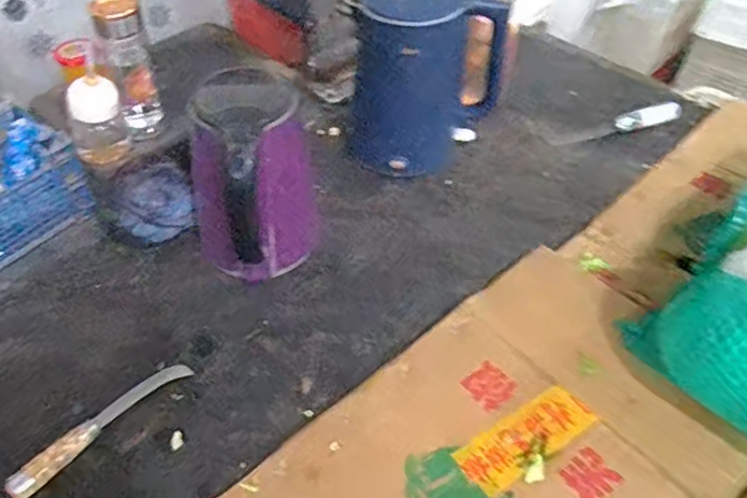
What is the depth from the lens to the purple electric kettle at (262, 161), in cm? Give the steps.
Opposite edges: (238, 67), (266, 280)
Real size across the line of sight ≈ 25.5 cm
Size in pixels = √((266 - 238)² + (280 - 67)²) = 215 px
Focal length ≈ 600 px
Distance = focal length × real size / size in pixels = 600 × 25.5 / 215 = 71.2 cm
